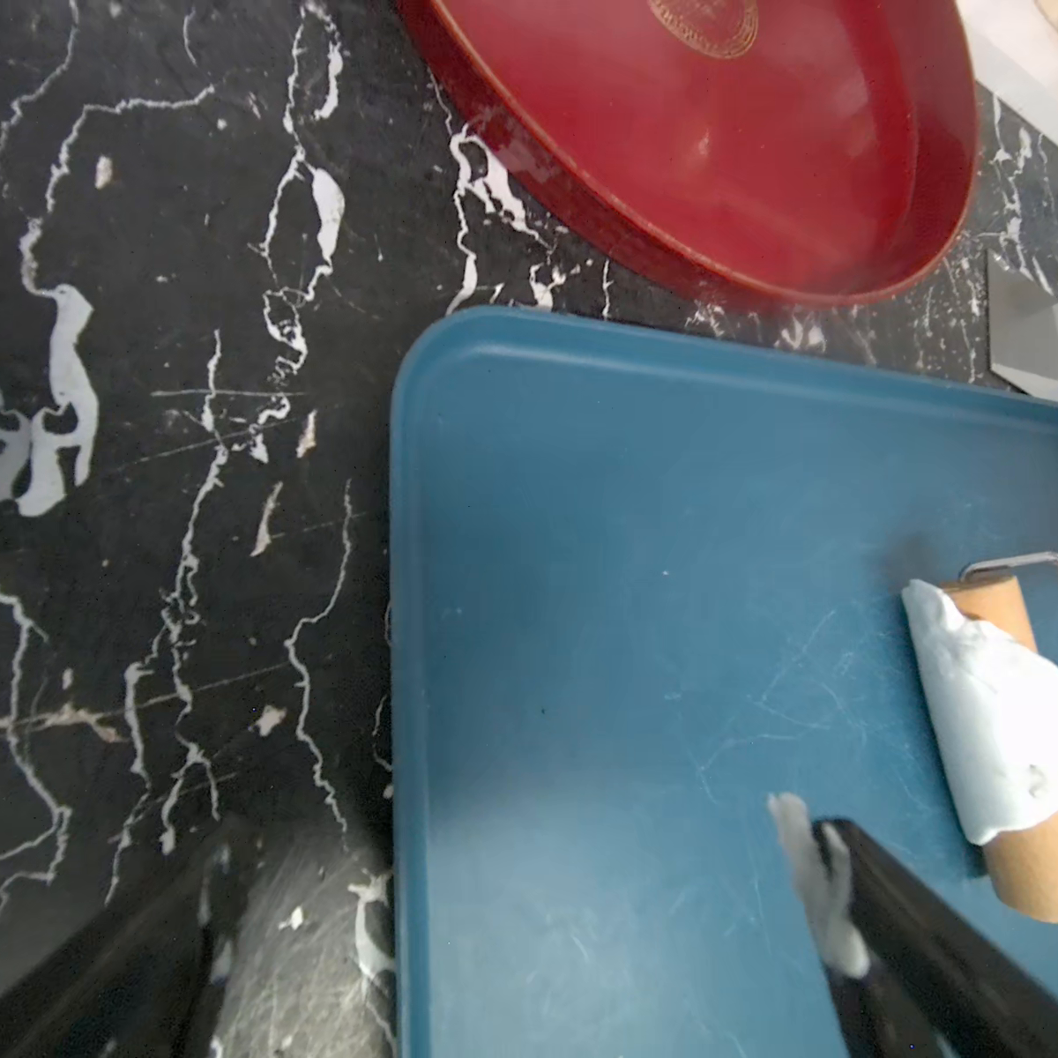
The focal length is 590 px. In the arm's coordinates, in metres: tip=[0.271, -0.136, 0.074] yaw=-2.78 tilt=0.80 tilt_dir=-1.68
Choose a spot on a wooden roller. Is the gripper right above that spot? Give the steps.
Wooden roller: at (1049, 853)
Spot straight below the gripper: (430, 783)
Offset right in the picture ~ 0.208 m
Offset up in the picture ~ -0.034 m
Picture right, in the arm's axes = (cos(yaw), sin(yaw)) = (cos(-2.78), sin(-2.78)) = (-0.935, -0.354)
Picture up, in the arm's axes = (-sin(yaw), cos(yaw)) = (0.354, -0.935)
Move = offset right * picture right + offset up * picture up = 0.208 * (-0.935, -0.354) + (-0.034) * (0.354, -0.935) = (-0.207, -0.042) m
Goal = tip + move = (0.271, -0.136) + (-0.207, -0.042) = (0.064, -0.178) m
Distance to move = sqrt((-0.207)**2 + (-0.042)**2) = 0.211 m
Lined up (within 0.02 m)? 0.211 >= 0.02, so no
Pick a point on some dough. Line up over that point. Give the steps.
Dough: at (994, 713)
Spot straight below the gripper: (430, 783)
Offset right in the picture ~ 0.191 m
Offset up in the picture ~ 0.009 m
Picture right, in the arm's axes = (cos(yaw), sin(yaw)) = (cos(-2.78), sin(-2.78)) = (-0.935, -0.354)
Picture up, in the arm's axes = (-sin(yaw), cos(yaw)) = (0.354, -0.935)
Move = offset right * picture right + offset up * picture up = 0.191 * (-0.935, -0.354) + 0.009 * (0.354, -0.935) = (-0.175, -0.076) m
Goal = tip + move = (0.271, -0.136) + (-0.175, -0.076) = (0.096, -0.212) m
Distance to move = sqrt((-0.175)**2 + (-0.076)**2) = 0.191 m
Lined up to begin with (within 0.02 m)? 0.191 >= 0.02, so no
